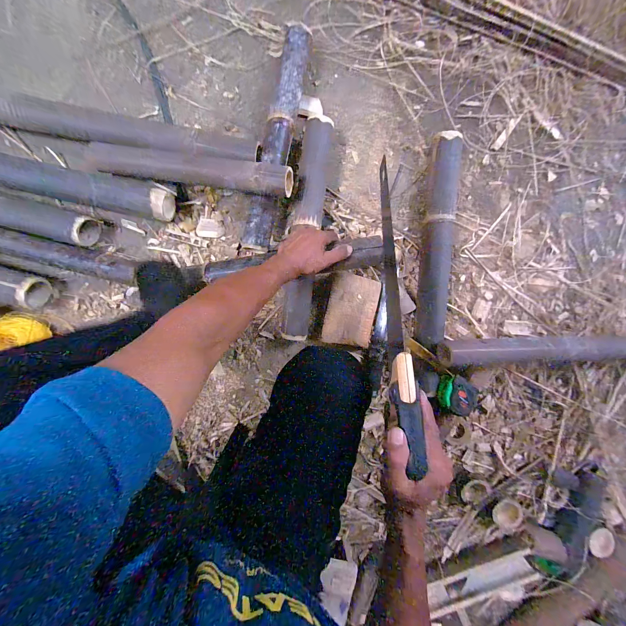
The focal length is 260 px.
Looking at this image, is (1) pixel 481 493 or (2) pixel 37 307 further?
(1) pixel 481 493

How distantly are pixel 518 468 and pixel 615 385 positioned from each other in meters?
0.326

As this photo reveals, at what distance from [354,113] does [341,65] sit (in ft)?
0.352

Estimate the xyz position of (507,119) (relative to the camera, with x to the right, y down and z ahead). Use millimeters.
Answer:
(476, -473, 648)

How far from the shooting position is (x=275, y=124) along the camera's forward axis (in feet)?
1.847

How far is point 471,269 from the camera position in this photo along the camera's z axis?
2.212 feet

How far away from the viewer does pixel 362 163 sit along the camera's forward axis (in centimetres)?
64.0

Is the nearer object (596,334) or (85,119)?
(85,119)

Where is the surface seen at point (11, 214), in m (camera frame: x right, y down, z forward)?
(-0.696, -0.227, 0.611)

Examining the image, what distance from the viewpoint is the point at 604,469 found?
69.7 centimetres

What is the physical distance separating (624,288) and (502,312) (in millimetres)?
313

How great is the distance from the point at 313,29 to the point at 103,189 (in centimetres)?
59.8

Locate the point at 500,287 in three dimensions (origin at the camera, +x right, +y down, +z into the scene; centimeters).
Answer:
(47.8, -6.5, 67.4)

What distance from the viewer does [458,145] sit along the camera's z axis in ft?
1.923

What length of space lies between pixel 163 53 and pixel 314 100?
0.357 m

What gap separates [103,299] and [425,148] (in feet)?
2.816

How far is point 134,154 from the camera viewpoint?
57.9 centimetres

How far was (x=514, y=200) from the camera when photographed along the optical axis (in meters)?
0.673

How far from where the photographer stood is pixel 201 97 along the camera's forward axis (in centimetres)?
61.1

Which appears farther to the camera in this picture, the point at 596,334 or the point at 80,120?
the point at 596,334

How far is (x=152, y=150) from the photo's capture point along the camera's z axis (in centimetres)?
57.9
